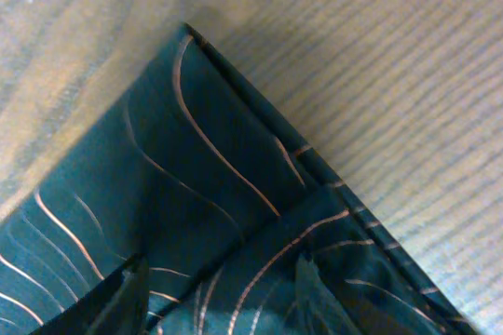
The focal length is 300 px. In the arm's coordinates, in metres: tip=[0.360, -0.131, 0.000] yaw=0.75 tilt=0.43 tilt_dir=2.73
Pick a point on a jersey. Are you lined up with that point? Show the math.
Jersey: pixel (205, 205)
Going straight down, the gripper lands at: (225, 267)
Error right in the image ≈ -0.007 m
Error up in the image ≈ 0.022 m
Image right, in the arm's axes = (cos(yaw), sin(yaw)) = (cos(0.75), sin(0.75)) = (0.732, 0.682)
Image up, in the arm's axes = (-sin(yaw), cos(yaw)) = (-0.682, 0.732)
Move = error right × image right + error up × image up = -0.007 × (0.732, 0.682) + 0.022 × (-0.682, 0.732) = (-0.020, 0.011) m
Goal = tip + move = (0.360, -0.131) + (-0.020, 0.011) = (0.340, -0.120) m
Distance to move = √((-0.020)² + 0.011²) = 0.023 m
Lined up (within 0.02 m)? 0.023 ≥ 0.02, so no
